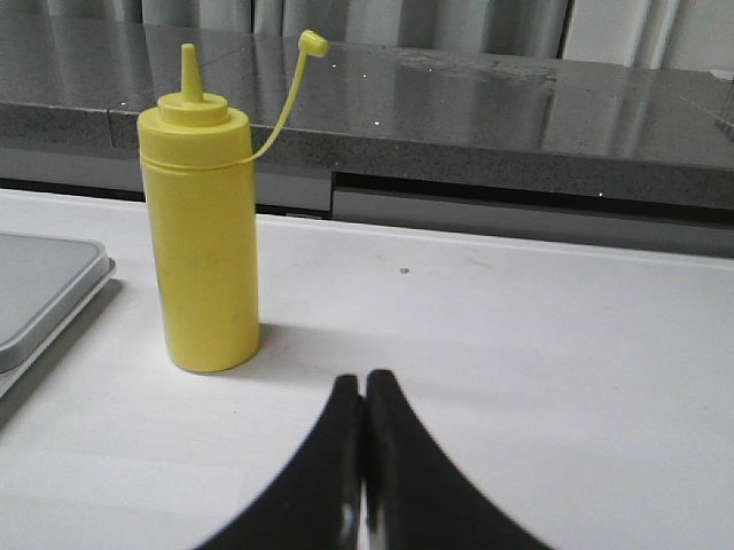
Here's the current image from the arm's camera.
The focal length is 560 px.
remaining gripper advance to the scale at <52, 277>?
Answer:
10.5 inches
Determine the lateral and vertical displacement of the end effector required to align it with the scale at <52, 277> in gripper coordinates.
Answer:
left 8.7 inches / down 3.1 inches
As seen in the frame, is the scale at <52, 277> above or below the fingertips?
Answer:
above
